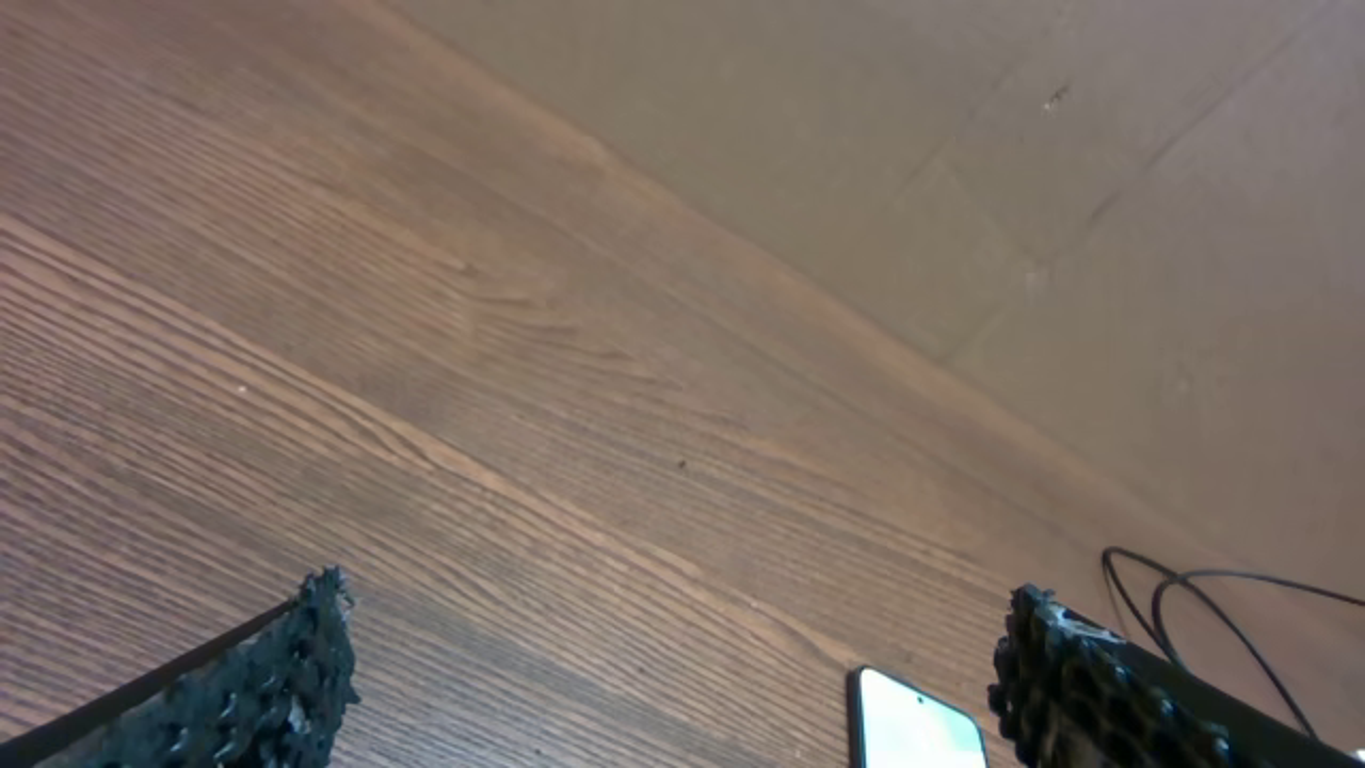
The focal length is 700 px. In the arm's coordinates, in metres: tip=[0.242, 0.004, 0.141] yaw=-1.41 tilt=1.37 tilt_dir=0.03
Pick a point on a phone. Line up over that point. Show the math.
Phone: at (911, 732)
Going straight down, the gripper lands: below the image
Gap right in the image ~ 0.214 m
Gap up in the image ~ 0.087 m
Image right, in the arm's axes = (cos(yaw), sin(yaw)) = (cos(-1.41), sin(-1.41)) = (0.160, -0.987)
Image up, in the arm's axes = (-sin(yaw), cos(yaw)) = (0.987, 0.160)
Move = gap right * image right + gap up * image up = 0.214 * (0.160, -0.987) + 0.087 * (0.987, 0.160) = (0.120, -0.197) m
Target = tip + move = (0.242, 0.004) + (0.120, -0.197) = (0.362, -0.193) m
Distance to move = sqrt(0.120**2 + (-0.197)**2) = 0.231 m
Lined up before moving (within 0.02 m)? 0.231 >= 0.02, so no
